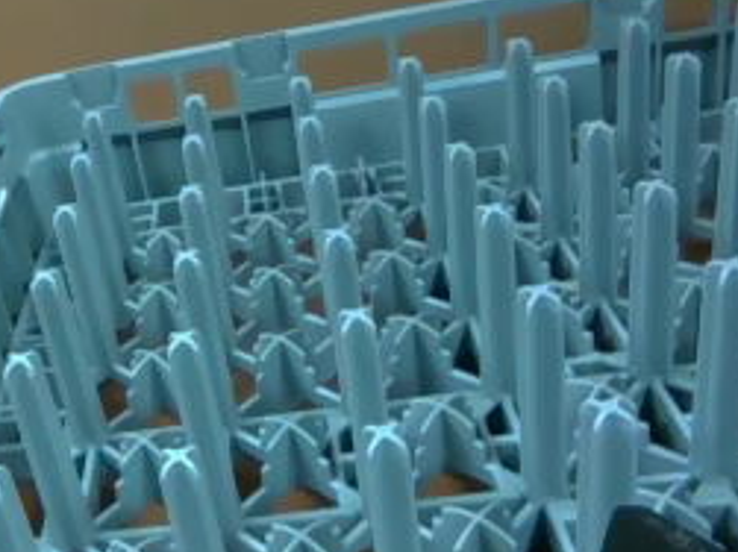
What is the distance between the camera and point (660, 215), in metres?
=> Somewhere near 0.363 m.
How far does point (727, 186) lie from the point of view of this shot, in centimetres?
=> 42.3 cm from the camera.
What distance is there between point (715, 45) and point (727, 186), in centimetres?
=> Around 13.8 cm.
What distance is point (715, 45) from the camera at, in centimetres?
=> The camera is 53.0 cm from point (715, 45).
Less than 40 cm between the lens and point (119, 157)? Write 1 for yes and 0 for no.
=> 0
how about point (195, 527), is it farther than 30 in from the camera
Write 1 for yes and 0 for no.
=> 0
